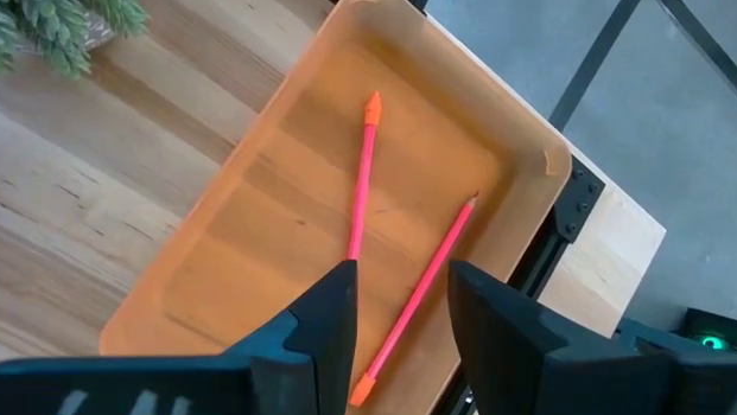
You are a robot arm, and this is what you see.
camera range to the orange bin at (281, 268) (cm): 27.7
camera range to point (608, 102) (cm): 145.7
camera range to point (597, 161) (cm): 145.5
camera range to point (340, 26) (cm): 25.8
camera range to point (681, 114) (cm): 157.5
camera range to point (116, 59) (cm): 24.2
